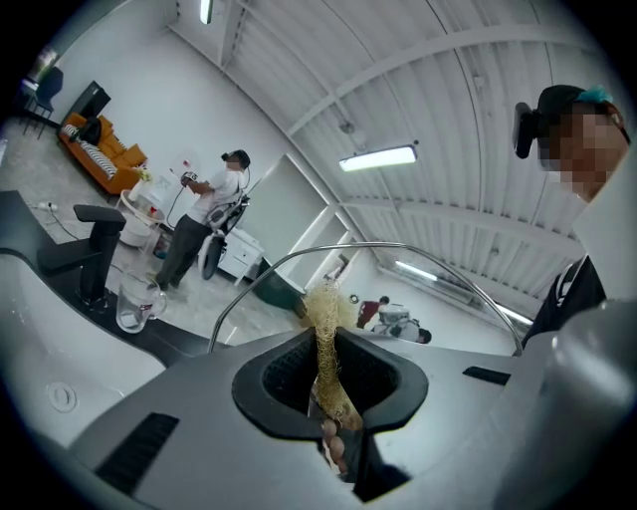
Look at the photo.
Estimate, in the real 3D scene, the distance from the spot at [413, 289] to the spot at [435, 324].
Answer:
4.0 feet
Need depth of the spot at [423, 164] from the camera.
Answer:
5.1 feet
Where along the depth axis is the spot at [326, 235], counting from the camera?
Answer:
12.8 feet
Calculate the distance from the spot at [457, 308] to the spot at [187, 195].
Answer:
21.4 feet
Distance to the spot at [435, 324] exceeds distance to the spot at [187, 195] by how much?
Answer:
5.0 feet
